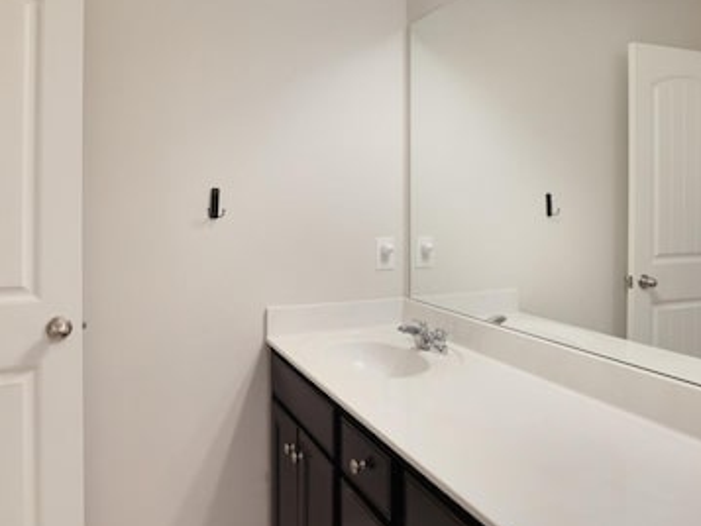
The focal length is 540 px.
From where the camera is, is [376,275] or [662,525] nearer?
[662,525]

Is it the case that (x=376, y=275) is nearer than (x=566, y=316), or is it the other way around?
(x=566, y=316)

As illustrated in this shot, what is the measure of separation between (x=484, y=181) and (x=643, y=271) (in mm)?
667

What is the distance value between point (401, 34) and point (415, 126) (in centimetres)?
38

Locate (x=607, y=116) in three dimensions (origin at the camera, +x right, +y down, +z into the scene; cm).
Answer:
(69, -39, 141)

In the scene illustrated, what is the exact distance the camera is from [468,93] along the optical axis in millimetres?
1901

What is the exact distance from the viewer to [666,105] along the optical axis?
4.10 feet

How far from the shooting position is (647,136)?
132cm

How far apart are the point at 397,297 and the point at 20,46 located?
1505mm

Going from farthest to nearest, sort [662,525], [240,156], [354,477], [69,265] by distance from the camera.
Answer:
[240,156]
[69,265]
[354,477]
[662,525]

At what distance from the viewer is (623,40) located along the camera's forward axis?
4.39 feet

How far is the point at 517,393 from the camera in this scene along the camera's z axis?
1.43 m

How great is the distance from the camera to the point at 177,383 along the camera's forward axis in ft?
6.13

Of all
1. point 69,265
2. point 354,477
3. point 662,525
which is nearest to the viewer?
point 662,525

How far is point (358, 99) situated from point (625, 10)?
974 mm

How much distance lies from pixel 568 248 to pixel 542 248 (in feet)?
0.31

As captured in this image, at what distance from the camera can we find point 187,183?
1.81 m

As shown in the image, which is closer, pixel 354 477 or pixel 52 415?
pixel 354 477

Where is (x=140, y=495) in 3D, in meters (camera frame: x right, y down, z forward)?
(-0.68, 0.75, 1.85)

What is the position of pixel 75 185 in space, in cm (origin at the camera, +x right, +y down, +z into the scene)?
(-78, -23, 155)

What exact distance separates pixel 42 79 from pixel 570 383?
65.0 inches

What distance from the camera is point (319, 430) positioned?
1537 mm

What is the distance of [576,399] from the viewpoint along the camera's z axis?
1.38 m
